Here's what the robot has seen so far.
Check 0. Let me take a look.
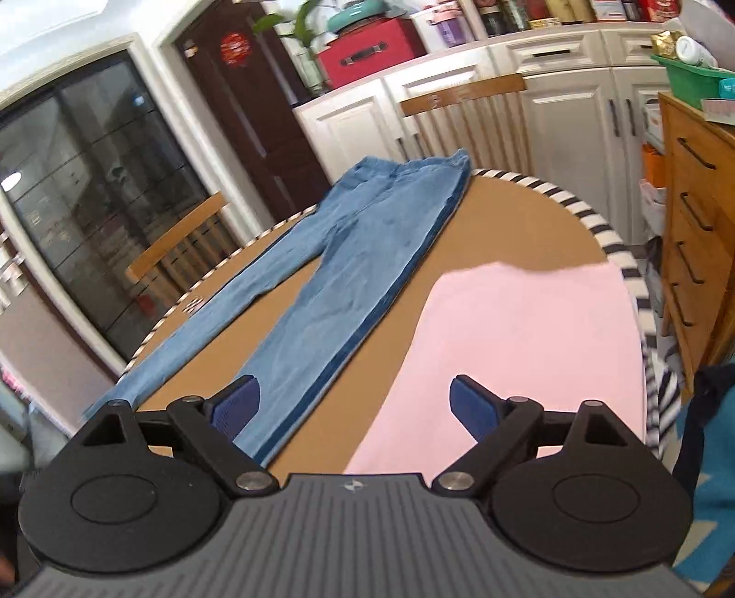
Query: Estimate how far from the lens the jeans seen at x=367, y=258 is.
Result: ~21.0 inches
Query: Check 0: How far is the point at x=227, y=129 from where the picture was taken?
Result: ~84.1 inches
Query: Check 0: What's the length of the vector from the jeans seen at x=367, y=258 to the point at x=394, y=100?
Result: ~40.3 inches
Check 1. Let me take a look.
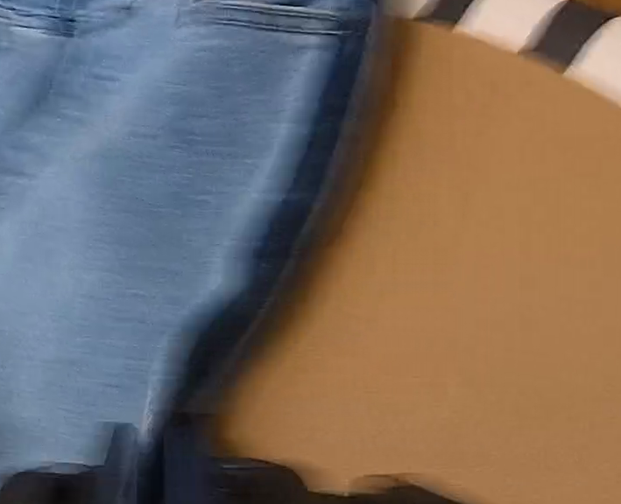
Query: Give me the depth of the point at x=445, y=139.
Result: ~7.5 inches
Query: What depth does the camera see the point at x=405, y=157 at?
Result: ~7.6 inches
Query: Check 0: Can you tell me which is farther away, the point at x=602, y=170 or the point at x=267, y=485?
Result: The point at x=602, y=170
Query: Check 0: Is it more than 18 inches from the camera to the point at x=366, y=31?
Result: Yes
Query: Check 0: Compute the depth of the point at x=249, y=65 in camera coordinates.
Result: ~70.3 inches
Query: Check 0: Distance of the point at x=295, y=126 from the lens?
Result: ~79.8 inches
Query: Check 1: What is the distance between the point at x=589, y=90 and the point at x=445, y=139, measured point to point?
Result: ~1.8 inches
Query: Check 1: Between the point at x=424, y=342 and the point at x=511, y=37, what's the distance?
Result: ~4.1 inches
